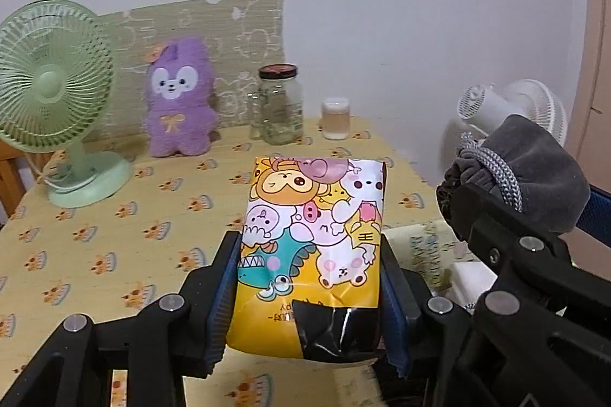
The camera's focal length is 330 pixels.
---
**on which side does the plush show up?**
left

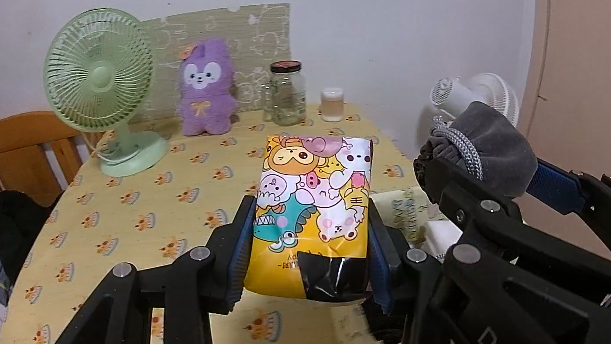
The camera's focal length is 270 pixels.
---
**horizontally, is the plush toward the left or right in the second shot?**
left

